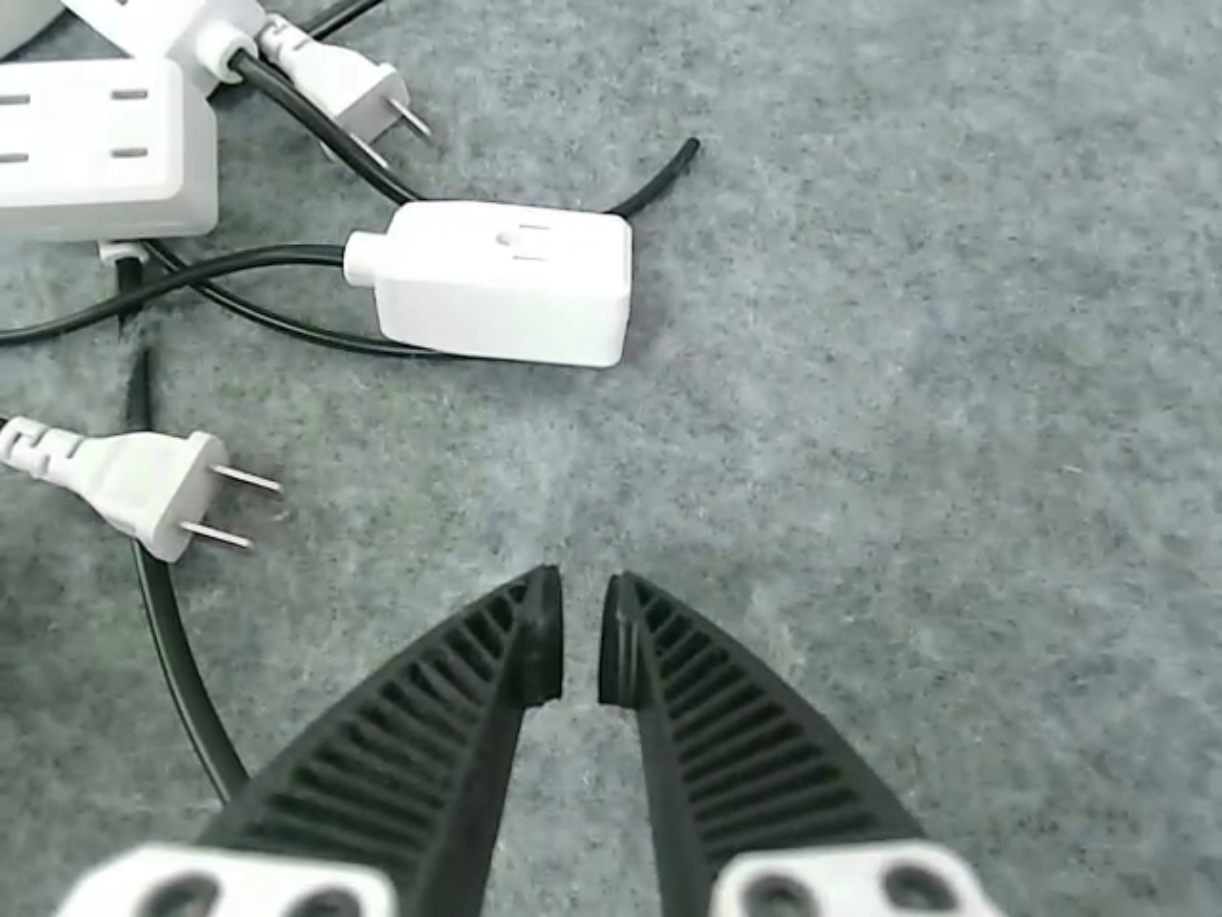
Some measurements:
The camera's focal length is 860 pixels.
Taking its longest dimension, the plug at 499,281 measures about 5.7 cm.
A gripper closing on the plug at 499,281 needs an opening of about 3.1 cm.
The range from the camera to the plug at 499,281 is 16.7 cm.
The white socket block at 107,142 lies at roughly 16.5 cm from the camera.
